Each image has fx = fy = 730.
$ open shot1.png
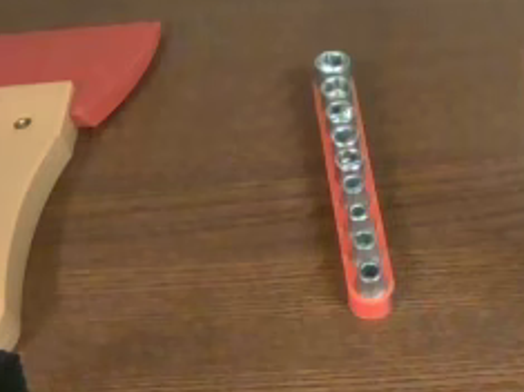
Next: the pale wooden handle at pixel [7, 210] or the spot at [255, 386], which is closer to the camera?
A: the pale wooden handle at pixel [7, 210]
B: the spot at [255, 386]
B
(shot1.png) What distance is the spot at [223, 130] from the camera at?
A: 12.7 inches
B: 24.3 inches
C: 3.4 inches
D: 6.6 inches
A
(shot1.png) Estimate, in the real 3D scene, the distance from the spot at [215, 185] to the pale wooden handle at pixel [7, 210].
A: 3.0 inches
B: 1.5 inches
A
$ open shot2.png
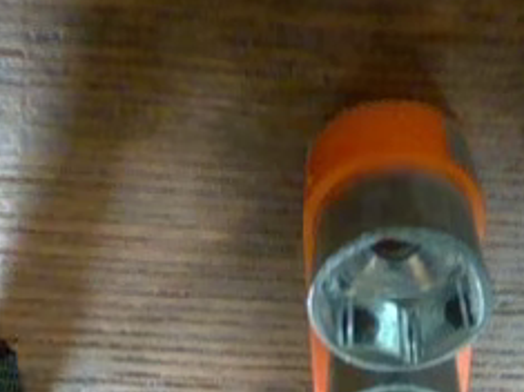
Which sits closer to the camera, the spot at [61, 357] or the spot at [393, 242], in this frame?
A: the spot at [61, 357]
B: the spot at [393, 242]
B
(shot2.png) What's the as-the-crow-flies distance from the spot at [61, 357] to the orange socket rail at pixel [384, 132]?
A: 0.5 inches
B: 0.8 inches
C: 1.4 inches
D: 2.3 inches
D
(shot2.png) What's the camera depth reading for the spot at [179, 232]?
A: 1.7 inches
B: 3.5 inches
B
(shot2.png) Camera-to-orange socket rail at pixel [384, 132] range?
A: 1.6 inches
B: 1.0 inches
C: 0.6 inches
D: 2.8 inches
D
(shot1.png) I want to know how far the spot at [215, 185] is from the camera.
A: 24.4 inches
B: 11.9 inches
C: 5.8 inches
B
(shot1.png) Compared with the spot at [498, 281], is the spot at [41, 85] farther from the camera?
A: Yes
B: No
A
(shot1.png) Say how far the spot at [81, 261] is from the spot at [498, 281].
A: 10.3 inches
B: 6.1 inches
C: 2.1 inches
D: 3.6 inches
B
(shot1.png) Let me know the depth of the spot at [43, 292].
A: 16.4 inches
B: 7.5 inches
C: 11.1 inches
C
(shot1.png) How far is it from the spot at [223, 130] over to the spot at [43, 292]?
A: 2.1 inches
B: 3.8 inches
B
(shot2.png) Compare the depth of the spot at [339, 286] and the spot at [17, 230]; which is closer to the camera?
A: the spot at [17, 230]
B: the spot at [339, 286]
B
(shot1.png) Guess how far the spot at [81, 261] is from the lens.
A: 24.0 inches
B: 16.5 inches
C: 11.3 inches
C
